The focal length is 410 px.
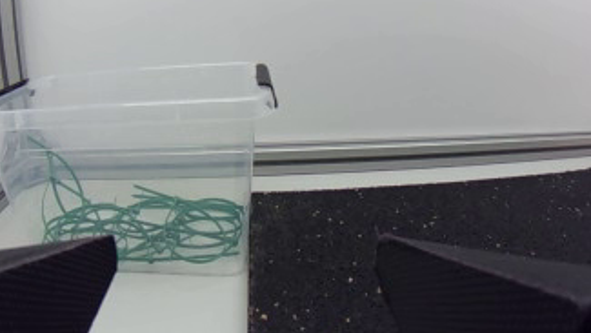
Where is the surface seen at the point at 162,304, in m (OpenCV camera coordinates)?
(-0.115, 0.125, 0.339)

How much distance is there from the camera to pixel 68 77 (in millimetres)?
442

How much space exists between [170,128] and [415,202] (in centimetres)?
32.2

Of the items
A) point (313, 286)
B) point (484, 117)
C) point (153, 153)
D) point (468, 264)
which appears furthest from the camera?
point (484, 117)

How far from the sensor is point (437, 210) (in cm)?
47.7

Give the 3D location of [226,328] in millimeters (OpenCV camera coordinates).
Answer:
(-54, 134, 318)

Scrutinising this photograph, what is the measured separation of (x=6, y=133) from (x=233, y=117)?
0.21 metres

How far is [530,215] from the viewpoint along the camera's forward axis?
1.494 feet

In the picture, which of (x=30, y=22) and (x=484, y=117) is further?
(x=484, y=117)

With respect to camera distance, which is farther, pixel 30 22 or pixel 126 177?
pixel 30 22

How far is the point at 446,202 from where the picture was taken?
496 mm

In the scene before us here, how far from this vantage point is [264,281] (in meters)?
0.36

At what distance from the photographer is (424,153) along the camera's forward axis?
2.050 feet

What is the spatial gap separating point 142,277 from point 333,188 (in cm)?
28.7

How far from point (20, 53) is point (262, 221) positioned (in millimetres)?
455

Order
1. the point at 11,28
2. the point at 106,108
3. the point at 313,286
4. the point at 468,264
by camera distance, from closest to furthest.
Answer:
the point at 468,264
the point at 106,108
the point at 313,286
the point at 11,28

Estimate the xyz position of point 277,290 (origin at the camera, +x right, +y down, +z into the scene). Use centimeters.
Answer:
(-1.4, 10.8, 34.7)

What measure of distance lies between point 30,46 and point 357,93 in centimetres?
52.6

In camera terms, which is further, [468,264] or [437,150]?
[437,150]

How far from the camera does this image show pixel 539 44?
0.62 metres

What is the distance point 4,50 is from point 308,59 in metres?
0.47

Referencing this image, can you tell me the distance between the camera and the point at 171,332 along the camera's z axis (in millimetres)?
308

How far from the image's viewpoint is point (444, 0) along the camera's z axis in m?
0.58
